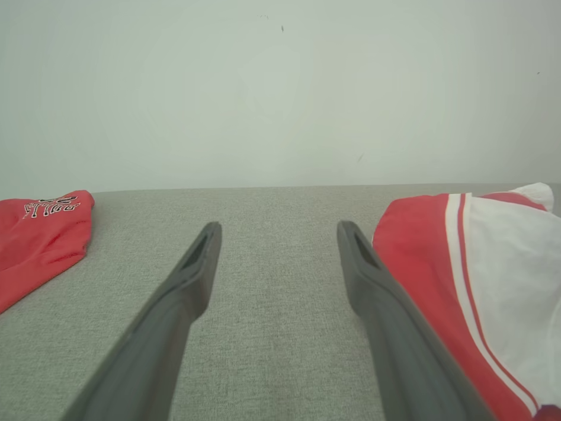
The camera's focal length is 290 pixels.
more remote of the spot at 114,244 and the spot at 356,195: The spot at 356,195.
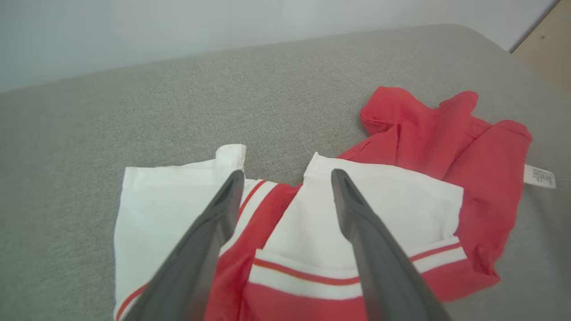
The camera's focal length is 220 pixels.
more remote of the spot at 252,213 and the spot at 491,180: The spot at 491,180.
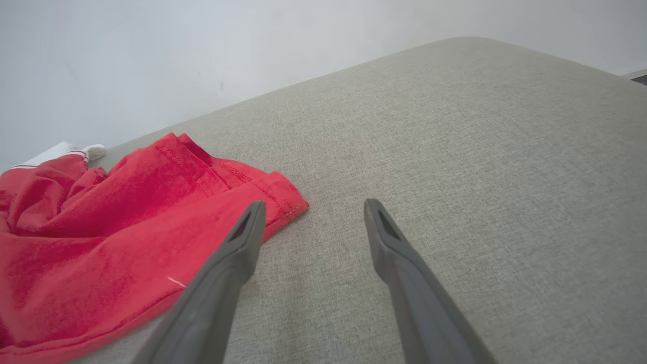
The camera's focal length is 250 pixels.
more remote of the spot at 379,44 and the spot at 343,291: The spot at 379,44.
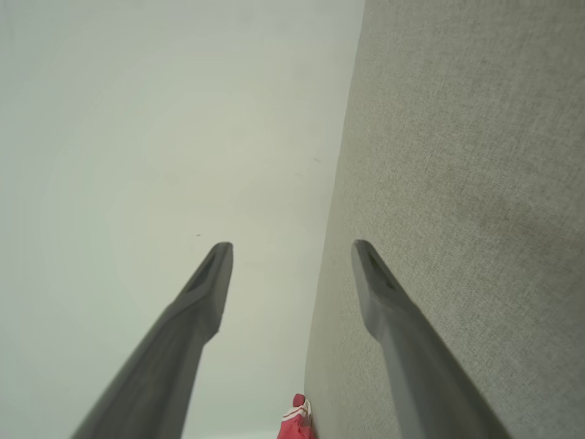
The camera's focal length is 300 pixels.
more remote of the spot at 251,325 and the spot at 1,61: The spot at 251,325.
